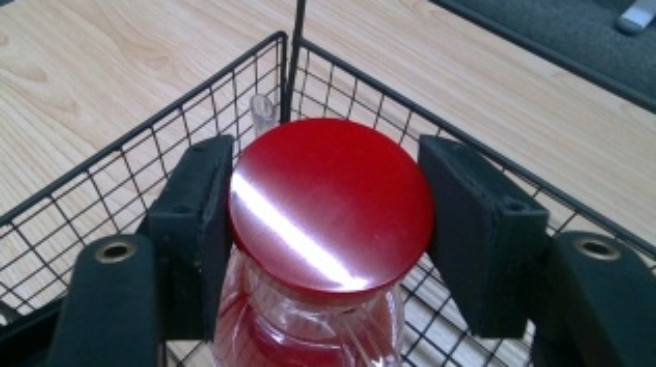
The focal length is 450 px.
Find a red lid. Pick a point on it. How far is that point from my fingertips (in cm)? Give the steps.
Where the fingertips would meet: pixel (319, 165), depth ≈ 11.2 cm
Red lid: pixel (331, 206), depth ≈ 7.9 cm
Forward = object depth - fingertip depth = 7.9 - 11.2 = -3.3 cm
Right of the fingertips ≈ -0.1 cm
Down from the fingertips ≈ 0.5 cm
Distance = √(forward² + right² + down²) = √((-3.3)² + (-0.1)² + 0.5²) = 3.3 cm
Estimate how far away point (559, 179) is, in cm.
24.2
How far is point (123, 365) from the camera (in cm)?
4.7
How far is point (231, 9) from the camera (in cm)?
32.5
